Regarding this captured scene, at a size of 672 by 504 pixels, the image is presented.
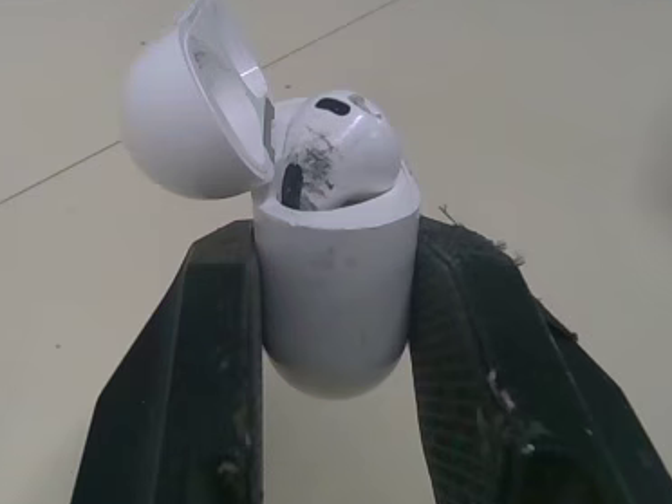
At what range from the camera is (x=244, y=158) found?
7.4cm

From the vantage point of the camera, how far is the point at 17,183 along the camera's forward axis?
0.26 metres

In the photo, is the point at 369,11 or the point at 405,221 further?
the point at 369,11

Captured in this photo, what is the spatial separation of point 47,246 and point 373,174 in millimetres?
185

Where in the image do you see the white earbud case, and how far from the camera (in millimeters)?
(329, 284), 79 millimeters

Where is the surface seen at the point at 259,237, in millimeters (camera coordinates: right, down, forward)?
(-9, -2, 81)

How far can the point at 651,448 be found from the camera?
66 mm

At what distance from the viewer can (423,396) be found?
83mm

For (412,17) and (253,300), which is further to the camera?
(412,17)

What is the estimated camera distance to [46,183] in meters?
0.26

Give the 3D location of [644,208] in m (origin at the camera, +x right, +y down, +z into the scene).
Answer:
(0.120, -0.017, 0.286)

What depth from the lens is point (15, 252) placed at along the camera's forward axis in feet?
0.75

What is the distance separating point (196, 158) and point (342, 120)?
0.054 ft

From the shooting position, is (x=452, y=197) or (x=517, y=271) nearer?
(x=517, y=271)

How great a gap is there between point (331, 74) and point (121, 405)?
0.33 meters

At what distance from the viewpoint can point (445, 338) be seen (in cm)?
7.5

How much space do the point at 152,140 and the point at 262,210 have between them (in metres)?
0.01

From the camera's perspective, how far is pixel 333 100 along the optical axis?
80mm
